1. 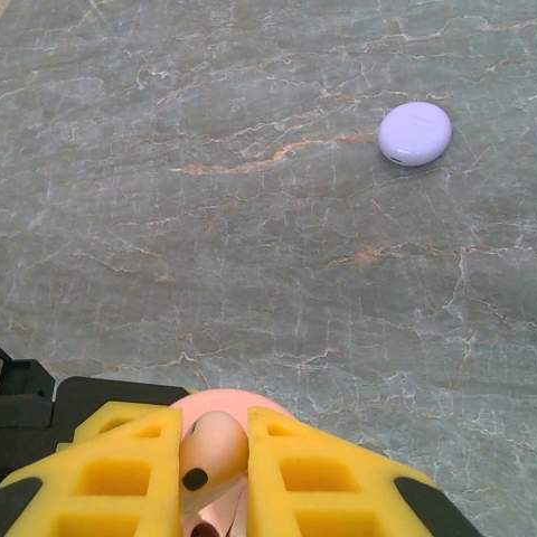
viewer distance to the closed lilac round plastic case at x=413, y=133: 31 centimeters
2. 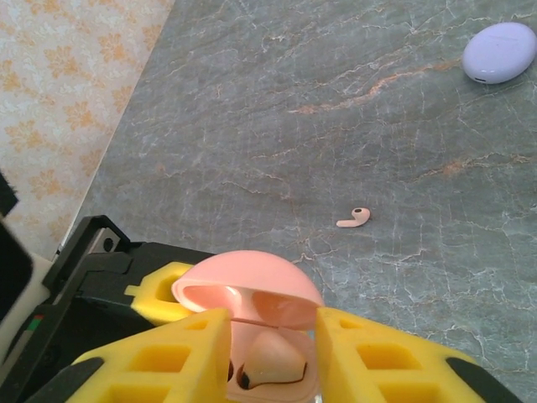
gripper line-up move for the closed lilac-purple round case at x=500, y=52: 18 centimeters right, 6 centimeters up
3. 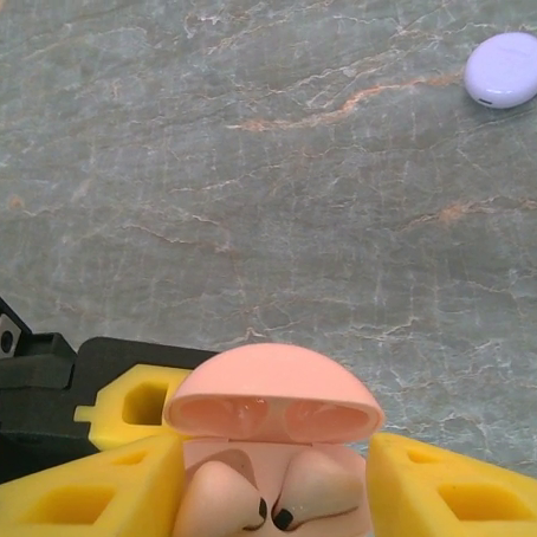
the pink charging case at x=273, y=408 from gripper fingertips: 1 centimeter
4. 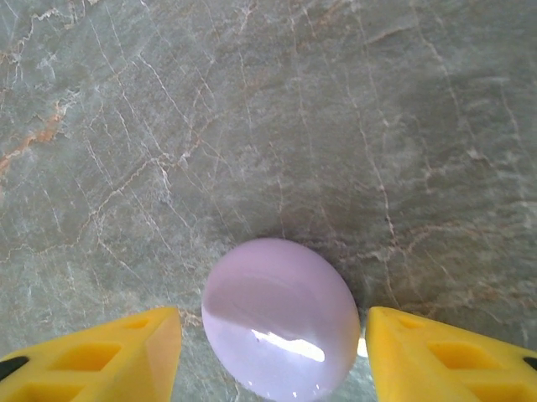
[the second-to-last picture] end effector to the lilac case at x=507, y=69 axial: 25 centimeters
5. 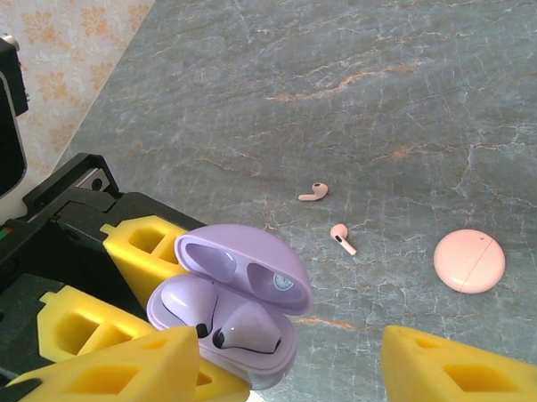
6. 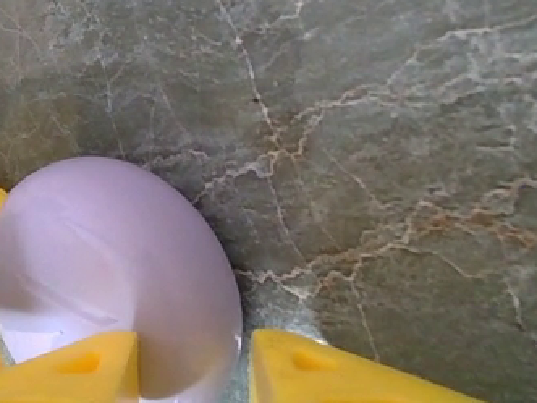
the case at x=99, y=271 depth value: 9 centimeters
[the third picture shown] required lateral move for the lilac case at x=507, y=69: Right
